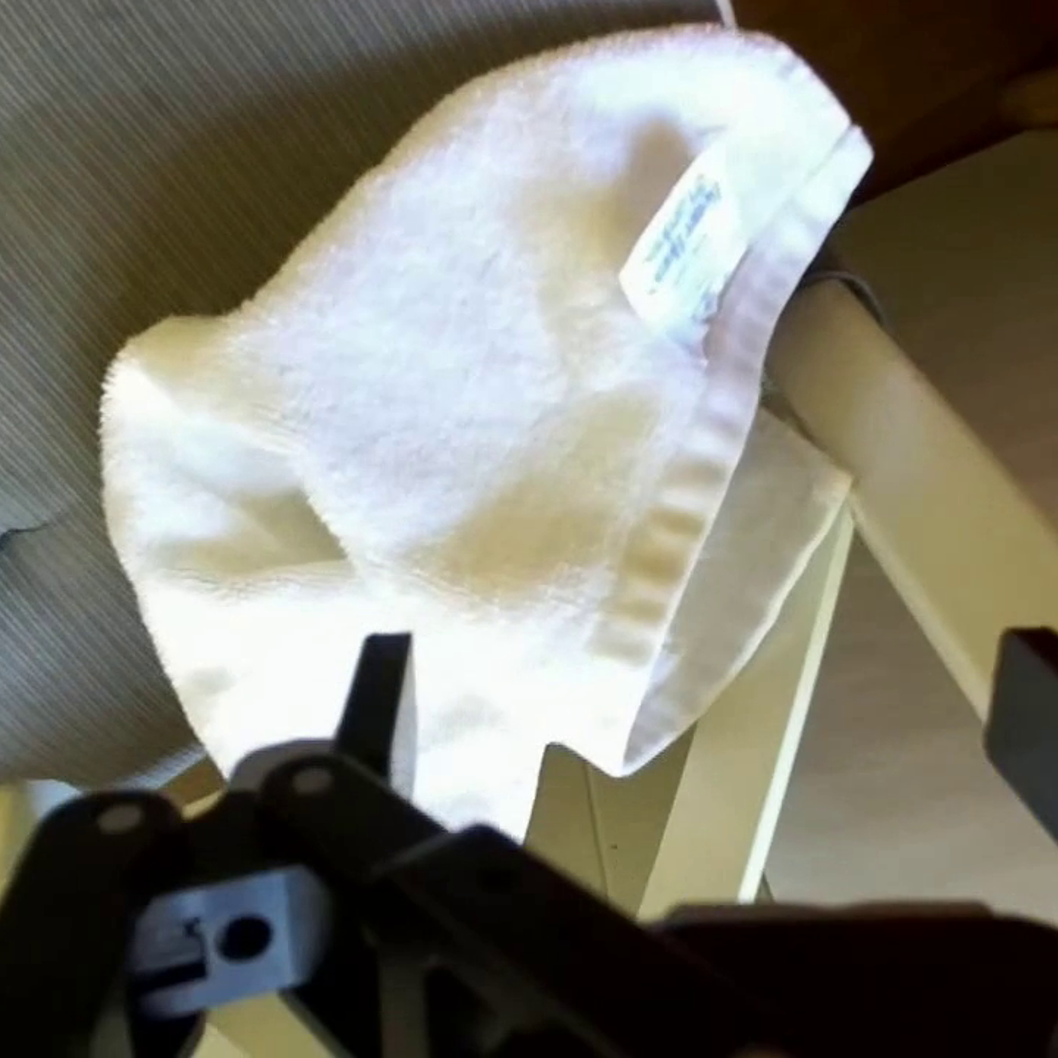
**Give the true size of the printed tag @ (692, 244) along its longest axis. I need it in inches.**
1.6in

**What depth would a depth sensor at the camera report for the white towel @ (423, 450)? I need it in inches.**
9.7in

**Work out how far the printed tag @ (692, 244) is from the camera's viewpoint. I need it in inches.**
9.9in

